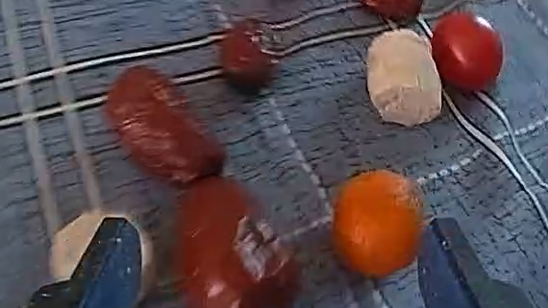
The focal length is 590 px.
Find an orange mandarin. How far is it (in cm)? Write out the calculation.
Pixel: (377, 224)
Edge pixels: (378, 169), (378, 279)
Size in the image = 279 - 169 = 110 px
Real size ≈ 3.2 cm
Depth = focal length * real size / size in the image = 590 * 3.2 / 110 = 17.2 cm
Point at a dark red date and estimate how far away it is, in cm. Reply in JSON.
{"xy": [233, 267], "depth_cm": 14.2}
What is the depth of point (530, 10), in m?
0.284
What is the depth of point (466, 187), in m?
0.202
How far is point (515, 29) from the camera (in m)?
0.271
